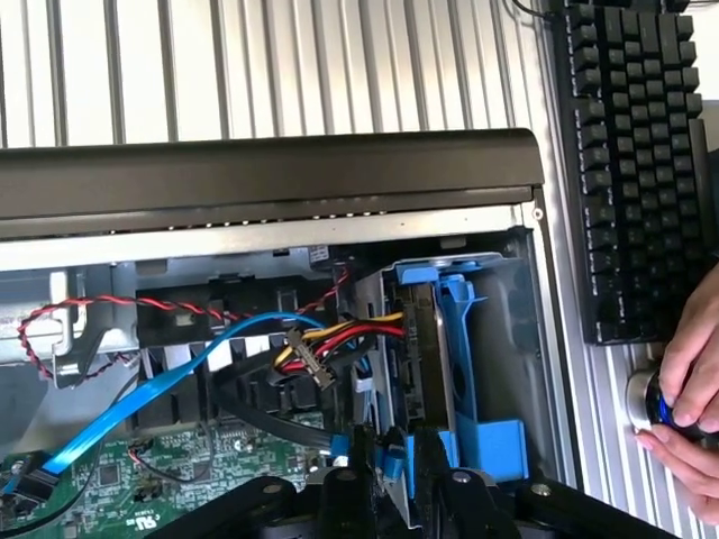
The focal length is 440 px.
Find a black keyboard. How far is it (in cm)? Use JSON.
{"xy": [627, 79], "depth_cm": 37.1}
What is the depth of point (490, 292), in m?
0.24
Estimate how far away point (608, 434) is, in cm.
37.5
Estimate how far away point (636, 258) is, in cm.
35.2
